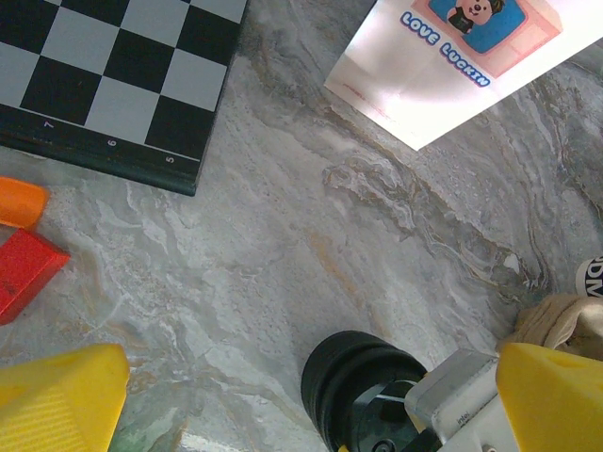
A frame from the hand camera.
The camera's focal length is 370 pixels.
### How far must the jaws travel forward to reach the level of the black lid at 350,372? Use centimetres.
Approx. 11.9 centimetres.

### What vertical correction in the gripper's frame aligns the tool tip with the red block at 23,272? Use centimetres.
The TCP, moving up or down in the gripper's frame to center on the red block at 23,272, needs to go 5.9 centimetres down.

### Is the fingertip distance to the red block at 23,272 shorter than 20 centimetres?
no

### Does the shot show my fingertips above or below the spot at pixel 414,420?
In the shot, the fingertips are above the spot at pixel 414,420.

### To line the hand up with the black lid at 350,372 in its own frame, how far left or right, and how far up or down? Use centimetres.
Move the gripper 2.8 centimetres to the right and 13.1 centimetres down.

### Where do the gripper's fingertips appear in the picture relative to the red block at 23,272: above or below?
In the picture, the gripper's fingertips are below the red block at 23,272.

